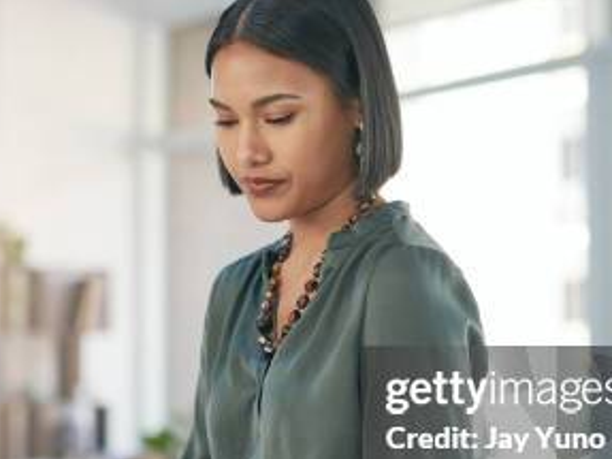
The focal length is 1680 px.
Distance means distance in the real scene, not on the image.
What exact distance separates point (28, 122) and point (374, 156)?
30.2 feet

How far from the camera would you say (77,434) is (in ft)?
33.1

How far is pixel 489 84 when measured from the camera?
321 inches

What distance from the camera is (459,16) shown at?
8.40 metres

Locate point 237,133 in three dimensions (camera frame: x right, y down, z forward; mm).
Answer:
(-64, -90, 1580)

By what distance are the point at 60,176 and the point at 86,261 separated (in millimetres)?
572

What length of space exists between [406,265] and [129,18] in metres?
9.79

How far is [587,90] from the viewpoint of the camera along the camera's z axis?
7583 millimetres

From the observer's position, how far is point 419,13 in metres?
8.68

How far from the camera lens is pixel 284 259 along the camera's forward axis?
170 cm

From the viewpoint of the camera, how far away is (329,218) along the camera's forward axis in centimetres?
163

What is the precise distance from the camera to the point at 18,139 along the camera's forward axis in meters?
10.5

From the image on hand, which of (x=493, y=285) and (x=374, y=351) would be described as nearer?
(x=374, y=351)

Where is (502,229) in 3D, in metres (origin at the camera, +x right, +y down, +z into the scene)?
(0.94, 0.00, 8.08)

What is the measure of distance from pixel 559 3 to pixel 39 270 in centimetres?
390

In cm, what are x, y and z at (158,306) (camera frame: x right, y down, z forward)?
(-97, 51, 1101)

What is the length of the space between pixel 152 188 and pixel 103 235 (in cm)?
47

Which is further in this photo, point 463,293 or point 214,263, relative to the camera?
point 214,263

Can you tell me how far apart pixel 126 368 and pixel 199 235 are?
3.38 feet

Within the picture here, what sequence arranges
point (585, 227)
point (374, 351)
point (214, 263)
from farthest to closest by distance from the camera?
point (214, 263)
point (585, 227)
point (374, 351)

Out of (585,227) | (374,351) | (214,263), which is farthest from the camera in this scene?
(214,263)

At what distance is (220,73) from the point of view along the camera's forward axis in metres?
1.59
